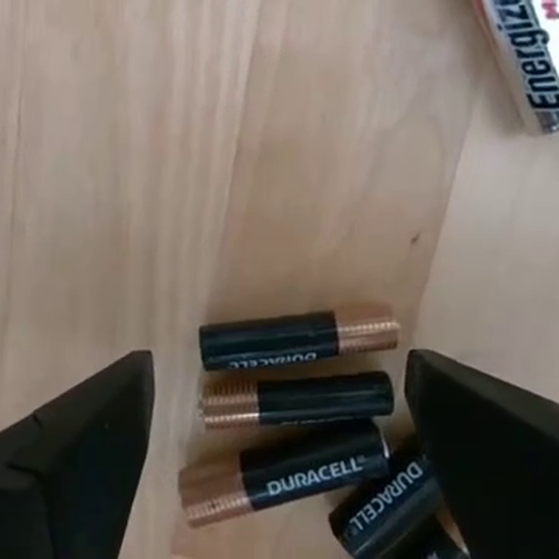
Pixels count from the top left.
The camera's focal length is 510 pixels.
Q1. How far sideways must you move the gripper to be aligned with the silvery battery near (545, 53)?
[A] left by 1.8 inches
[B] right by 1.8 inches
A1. [B] right by 1.8 inches

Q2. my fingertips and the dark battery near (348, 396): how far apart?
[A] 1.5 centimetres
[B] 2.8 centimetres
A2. [A] 1.5 centimetres

